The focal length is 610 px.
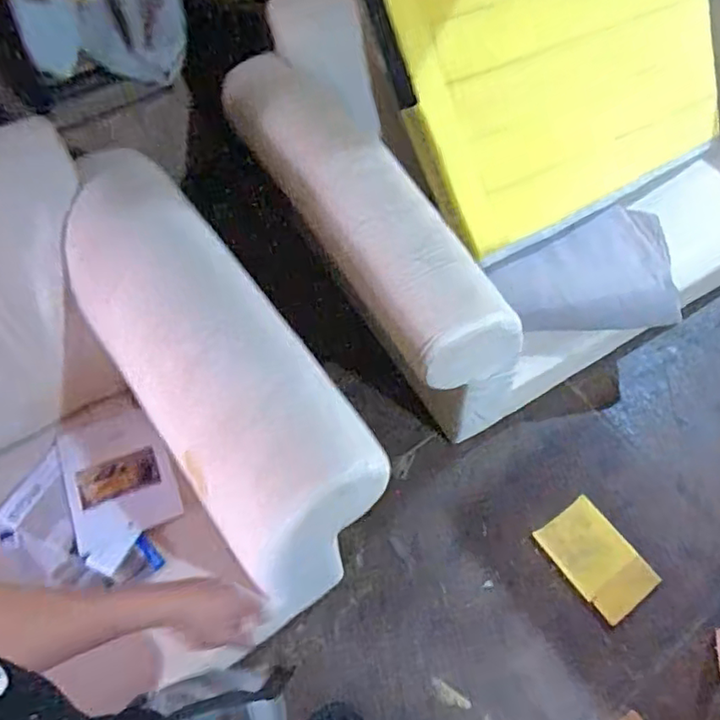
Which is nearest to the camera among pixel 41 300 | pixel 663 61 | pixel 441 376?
pixel 441 376

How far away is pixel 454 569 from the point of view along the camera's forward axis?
1.460 m

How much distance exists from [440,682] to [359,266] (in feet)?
3.032

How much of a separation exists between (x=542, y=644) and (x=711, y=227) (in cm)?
123.1

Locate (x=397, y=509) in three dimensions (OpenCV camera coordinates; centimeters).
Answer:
(10.1, 38.0, 152.1)

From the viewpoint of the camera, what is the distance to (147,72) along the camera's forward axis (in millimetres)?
1483

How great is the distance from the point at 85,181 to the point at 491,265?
2.978ft

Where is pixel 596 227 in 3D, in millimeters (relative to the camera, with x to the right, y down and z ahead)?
(610, -339, 1503)

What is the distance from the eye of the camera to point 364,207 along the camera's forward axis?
1283mm

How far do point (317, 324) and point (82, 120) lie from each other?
2.450 ft

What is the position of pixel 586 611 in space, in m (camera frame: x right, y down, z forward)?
(0.534, 0.591, 1.345)

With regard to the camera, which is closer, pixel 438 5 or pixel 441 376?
pixel 441 376

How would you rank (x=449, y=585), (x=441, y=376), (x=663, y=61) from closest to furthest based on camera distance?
(x=441, y=376) → (x=449, y=585) → (x=663, y=61)

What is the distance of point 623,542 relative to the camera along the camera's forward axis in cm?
138.2

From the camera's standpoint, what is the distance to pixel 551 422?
1545mm

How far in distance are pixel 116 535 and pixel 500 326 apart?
2.901ft

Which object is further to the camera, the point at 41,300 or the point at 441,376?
the point at 41,300

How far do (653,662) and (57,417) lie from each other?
1.418 meters

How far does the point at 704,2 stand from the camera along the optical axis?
154.6 cm

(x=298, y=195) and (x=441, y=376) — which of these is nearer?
(x=441, y=376)

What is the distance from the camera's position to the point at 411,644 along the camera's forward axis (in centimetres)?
137.4

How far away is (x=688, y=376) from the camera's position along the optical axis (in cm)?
161.8

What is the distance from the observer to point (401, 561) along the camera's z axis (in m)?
1.472
